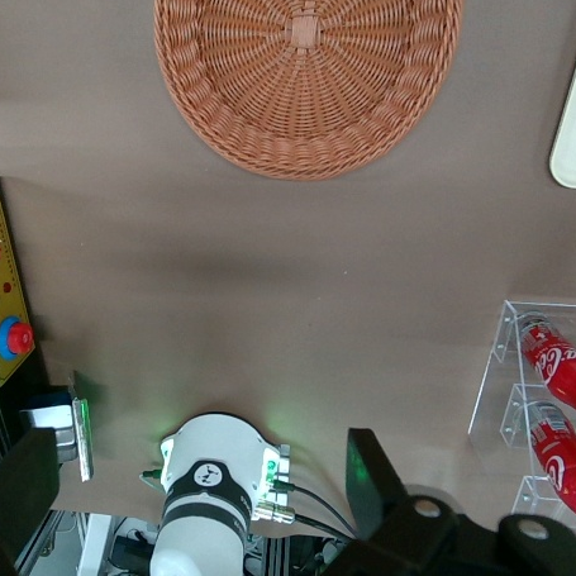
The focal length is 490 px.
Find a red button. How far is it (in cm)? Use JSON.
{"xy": [20, 334], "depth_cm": 64.6}
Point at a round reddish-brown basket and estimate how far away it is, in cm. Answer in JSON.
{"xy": [303, 70], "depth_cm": 52.4}
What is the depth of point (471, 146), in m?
0.546
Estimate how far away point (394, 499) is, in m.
0.113
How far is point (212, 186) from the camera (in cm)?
60.2
